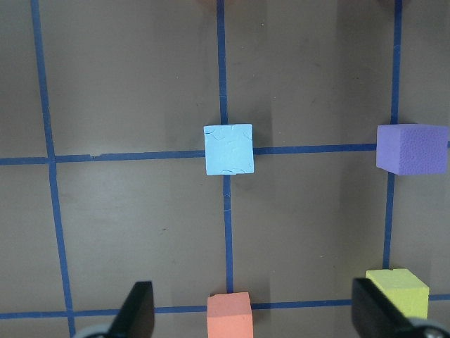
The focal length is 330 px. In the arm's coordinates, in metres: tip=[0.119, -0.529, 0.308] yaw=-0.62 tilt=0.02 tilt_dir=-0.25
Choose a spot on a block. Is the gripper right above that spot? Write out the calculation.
Block: at (228, 142)
Where the gripper would land: (231, 186)
Gap right in the image ≈ -0.003 m
Gap up in the image ≈ 0.065 m
Image right, in the arm's axes = (cos(yaw), sin(yaw)) = (cos(-0.62), sin(-0.62)) = (0.814, -0.581)
Image up, in the arm's axes = (-sin(yaw), cos(yaw)) = (0.581, 0.814)
Move = gap right × image right + gap up × image up = -0.003 × (0.814, -0.581) + 0.065 × (0.581, 0.814) = (0.035, 0.055) m
Goal = tip + move = (0.119, -0.529) + (0.035, 0.055) = (0.154, -0.474) m
Length of the move = √(0.035² + 0.055²) = 0.065 m
Lined up (within 0.02 m)? 0.065 ≥ 0.02, so no
